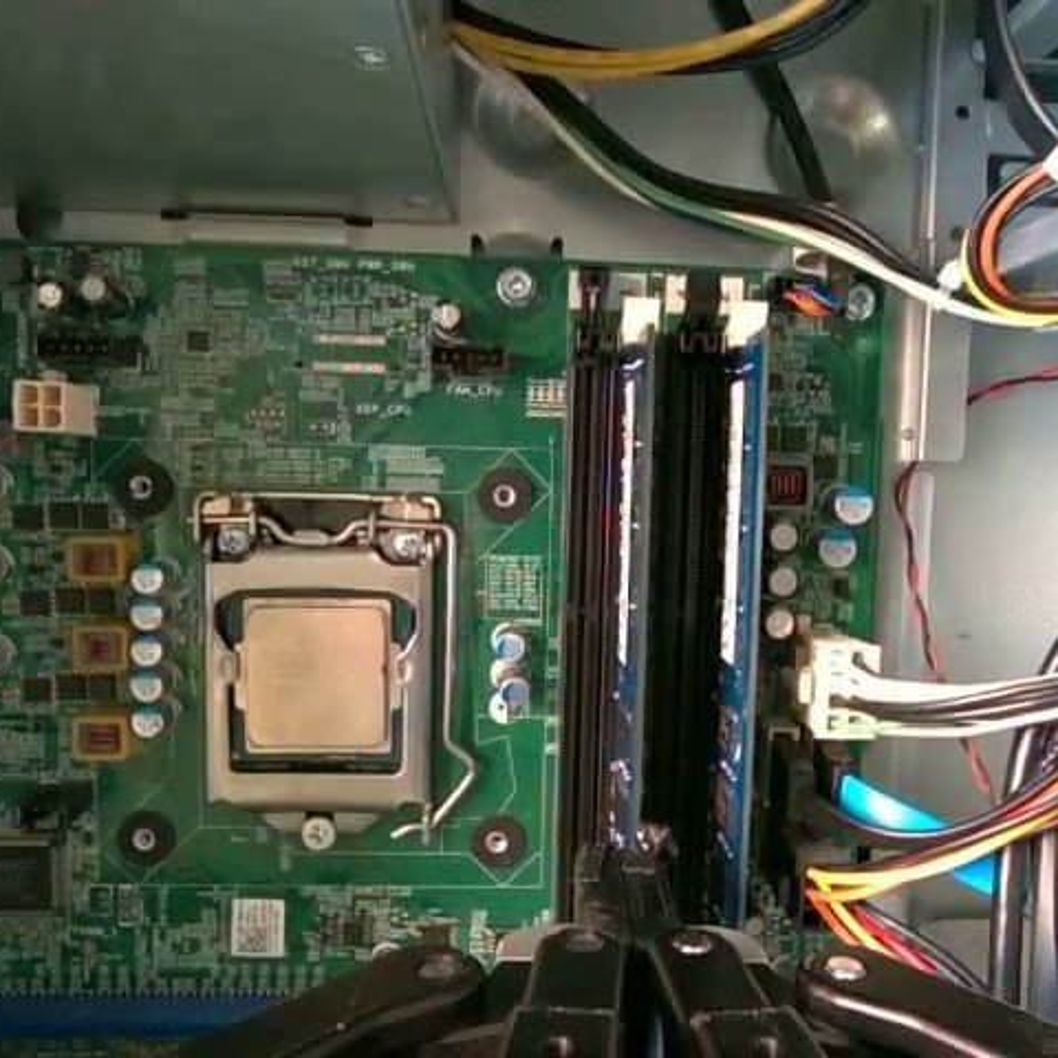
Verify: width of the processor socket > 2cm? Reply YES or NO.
YES

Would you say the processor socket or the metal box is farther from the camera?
The processor socket

